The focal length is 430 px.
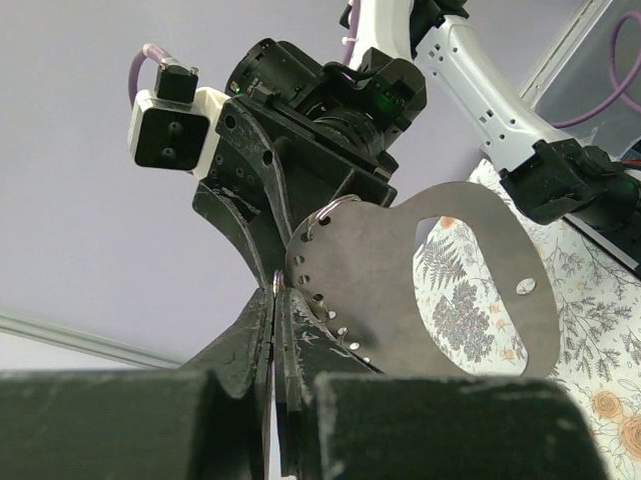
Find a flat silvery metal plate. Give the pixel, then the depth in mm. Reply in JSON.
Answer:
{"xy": [382, 290], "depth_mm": 171}

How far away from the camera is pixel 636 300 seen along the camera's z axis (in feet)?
1.575

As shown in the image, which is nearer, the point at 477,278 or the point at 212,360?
the point at 212,360

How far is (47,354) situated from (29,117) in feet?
1.641

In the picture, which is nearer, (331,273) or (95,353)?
(331,273)

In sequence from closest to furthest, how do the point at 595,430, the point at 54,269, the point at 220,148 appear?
the point at 220,148 → the point at 595,430 → the point at 54,269

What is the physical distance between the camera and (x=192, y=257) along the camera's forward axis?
0.853 m

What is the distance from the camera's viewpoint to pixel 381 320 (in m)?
0.167

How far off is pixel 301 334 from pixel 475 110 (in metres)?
0.470

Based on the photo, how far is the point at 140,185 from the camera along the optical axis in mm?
760

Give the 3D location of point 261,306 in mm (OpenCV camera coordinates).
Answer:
(-16, 18, 118)

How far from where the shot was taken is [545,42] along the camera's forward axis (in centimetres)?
73.0

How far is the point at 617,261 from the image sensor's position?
1.692 feet

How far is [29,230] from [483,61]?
807 mm

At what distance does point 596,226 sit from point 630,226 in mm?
33

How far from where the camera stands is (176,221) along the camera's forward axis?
0.808 metres

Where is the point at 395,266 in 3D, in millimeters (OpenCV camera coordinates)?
(29, 11, 174)

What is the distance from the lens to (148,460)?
1.12 inches
